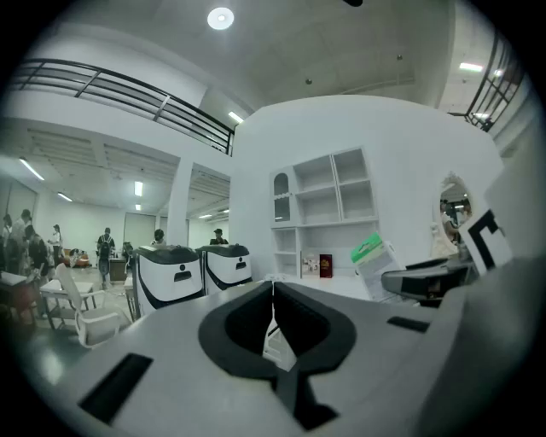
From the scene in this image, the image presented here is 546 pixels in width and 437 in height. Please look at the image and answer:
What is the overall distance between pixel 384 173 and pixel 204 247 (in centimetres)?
222.6

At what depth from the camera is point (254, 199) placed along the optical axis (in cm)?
202.6

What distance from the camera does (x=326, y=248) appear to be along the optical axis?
4.226ft

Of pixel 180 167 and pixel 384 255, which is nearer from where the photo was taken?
pixel 384 255

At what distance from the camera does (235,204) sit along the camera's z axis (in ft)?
7.670

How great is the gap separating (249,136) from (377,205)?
2550mm

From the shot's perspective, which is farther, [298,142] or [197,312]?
[298,142]

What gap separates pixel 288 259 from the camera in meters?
1.525

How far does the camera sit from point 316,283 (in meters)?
1.025

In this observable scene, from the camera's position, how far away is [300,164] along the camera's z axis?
4.318ft

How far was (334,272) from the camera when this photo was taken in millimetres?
1181

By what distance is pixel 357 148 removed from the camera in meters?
0.976

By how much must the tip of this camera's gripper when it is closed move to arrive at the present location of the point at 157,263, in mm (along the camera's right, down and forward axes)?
(-913, 306, 674)

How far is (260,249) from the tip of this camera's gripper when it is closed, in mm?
1784

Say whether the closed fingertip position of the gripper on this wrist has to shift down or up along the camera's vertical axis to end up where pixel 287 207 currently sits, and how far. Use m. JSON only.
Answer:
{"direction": "up", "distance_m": 0.156}

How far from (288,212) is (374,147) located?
118.7 cm

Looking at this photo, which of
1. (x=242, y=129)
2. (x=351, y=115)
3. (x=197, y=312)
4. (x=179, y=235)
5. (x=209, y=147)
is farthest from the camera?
(x=242, y=129)

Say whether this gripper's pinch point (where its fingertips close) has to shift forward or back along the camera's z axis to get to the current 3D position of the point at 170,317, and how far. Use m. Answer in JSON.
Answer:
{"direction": "back", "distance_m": 0.064}

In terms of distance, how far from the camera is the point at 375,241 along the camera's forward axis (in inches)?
6.79

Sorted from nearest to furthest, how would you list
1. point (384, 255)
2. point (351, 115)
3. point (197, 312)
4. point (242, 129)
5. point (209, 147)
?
point (197, 312)
point (384, 255)
point (351, 115)
point (209, 147)
point (242, 129)

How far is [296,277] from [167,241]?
1831 millimetres

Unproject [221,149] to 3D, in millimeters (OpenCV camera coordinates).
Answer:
(-1181, -1572, 2668)

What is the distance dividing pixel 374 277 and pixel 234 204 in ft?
7.795

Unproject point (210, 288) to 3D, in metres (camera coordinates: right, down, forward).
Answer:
(-0.723, 0.820, 1.307)

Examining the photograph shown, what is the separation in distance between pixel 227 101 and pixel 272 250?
14.632ft

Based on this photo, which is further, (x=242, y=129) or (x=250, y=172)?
(x=242, y=129)

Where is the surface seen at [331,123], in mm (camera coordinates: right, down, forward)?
(769, -1235, 1379)
